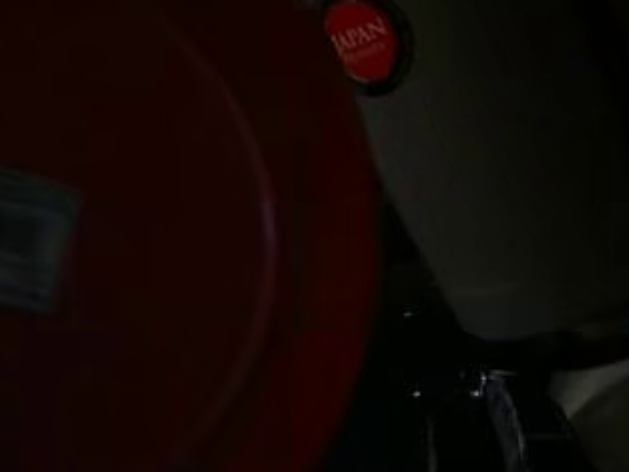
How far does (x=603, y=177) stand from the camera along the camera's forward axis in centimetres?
36.3

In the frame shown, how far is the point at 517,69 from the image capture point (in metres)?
0.340

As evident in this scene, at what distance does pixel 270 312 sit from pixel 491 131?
17.2 centimetres

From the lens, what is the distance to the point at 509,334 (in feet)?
1.275

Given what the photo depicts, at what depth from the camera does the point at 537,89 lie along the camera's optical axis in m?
0.343

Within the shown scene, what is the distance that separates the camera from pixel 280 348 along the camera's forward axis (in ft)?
0.716

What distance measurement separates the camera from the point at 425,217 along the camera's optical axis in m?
0.386

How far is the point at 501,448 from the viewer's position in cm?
8.1

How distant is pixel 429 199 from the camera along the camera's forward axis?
37.7 centimetres

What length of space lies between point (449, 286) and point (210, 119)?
220 mm

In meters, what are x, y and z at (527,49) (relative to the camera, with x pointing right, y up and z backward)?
(0.090, 0.080, -0.339)

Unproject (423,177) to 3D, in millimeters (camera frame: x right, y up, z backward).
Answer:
(50, 28, -372)

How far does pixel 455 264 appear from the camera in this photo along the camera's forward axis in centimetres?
38.8

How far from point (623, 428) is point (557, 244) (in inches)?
3.66

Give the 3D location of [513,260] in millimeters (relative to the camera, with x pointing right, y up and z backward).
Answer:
(93, -10, -370)
